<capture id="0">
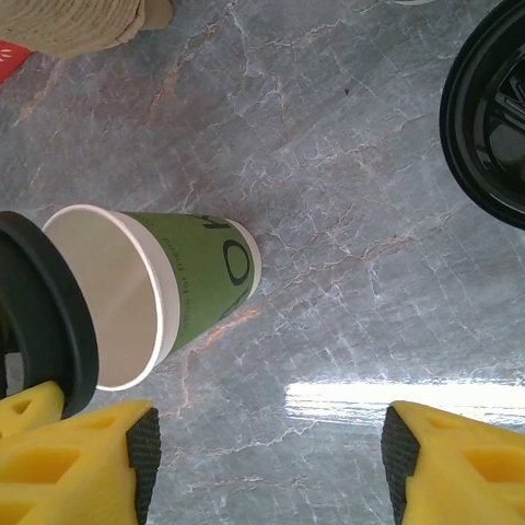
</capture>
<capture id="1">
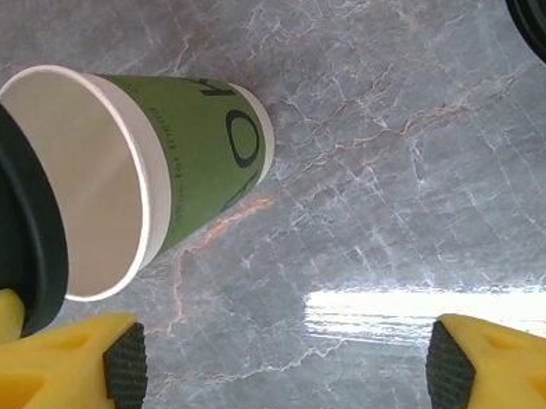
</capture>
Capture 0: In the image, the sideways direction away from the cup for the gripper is right.
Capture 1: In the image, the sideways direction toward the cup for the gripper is left.
